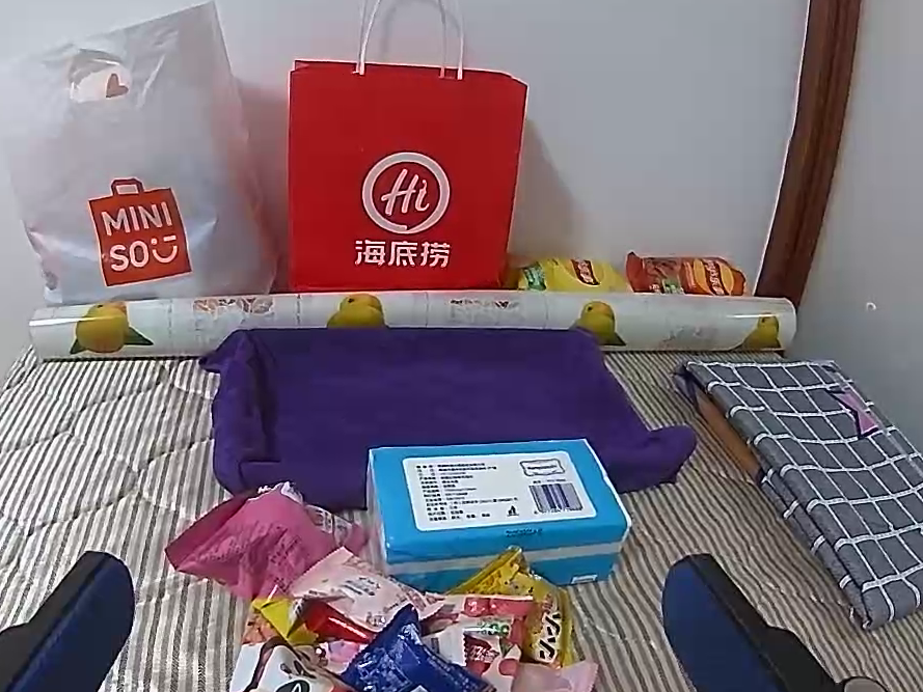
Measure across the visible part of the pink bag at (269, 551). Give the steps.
True size ≈ 6.5 cm
Opposite edges: (243, 497), (290, 594)
Apparent size = sqrt((290 - 243)^2 + (594 - 497)^2) = 108 px
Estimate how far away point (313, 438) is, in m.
0.51
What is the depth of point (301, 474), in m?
0.42
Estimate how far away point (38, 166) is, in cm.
51.0
